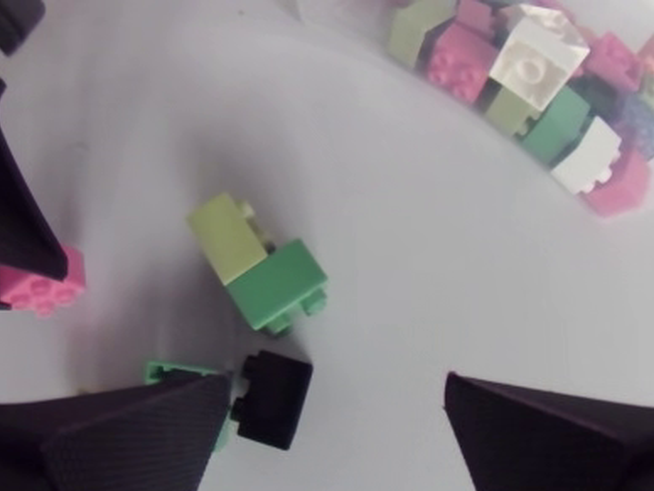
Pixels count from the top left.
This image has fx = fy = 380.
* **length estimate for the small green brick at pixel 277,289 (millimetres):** 32
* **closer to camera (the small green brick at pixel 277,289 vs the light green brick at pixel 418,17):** small green brick
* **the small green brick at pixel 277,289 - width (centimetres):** 2.1
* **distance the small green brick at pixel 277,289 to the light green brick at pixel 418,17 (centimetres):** 15.1
